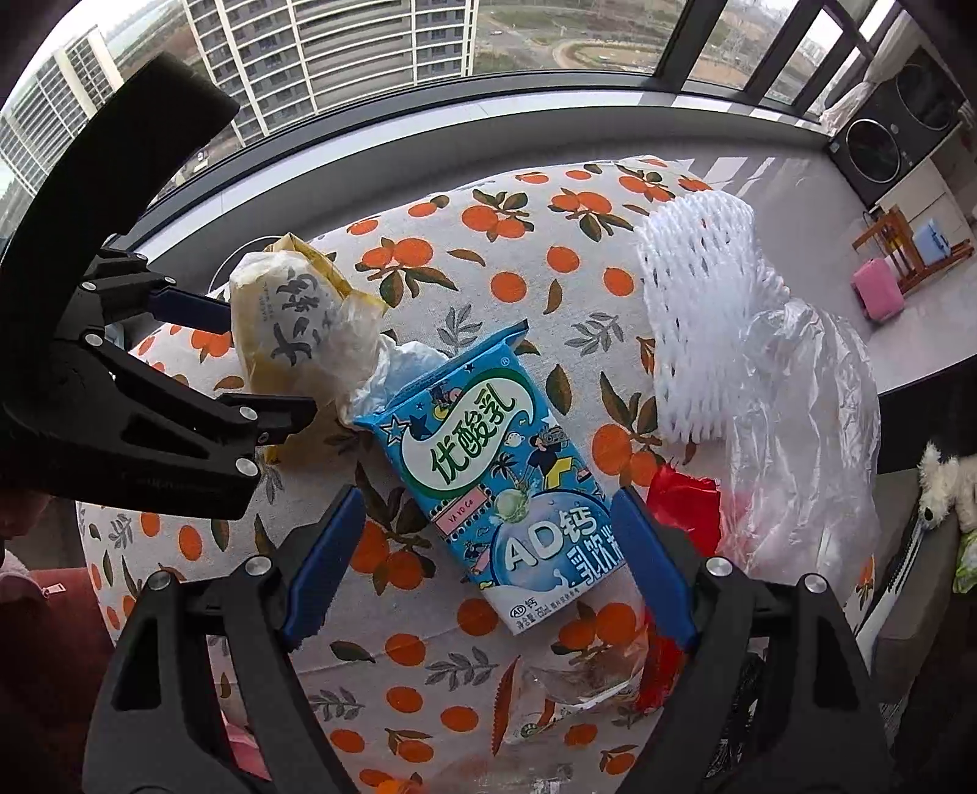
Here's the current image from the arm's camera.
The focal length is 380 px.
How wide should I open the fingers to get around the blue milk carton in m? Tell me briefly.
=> For the blue milk carton, the width is 0.06 m.
